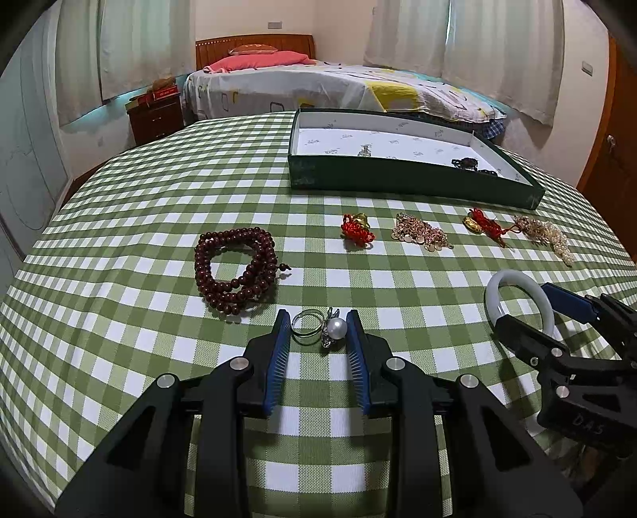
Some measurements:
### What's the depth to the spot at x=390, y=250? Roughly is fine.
About 7 inches from the camera.

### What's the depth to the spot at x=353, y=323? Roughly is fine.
About 4 inches from the camera.

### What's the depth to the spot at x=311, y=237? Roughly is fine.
About 7 inches from the camera.

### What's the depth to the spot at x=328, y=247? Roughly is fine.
About 7 inches from the camera.

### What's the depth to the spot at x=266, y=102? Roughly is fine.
About 32 inches from the camera.

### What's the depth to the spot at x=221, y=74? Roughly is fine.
About 45 inches from the camera.

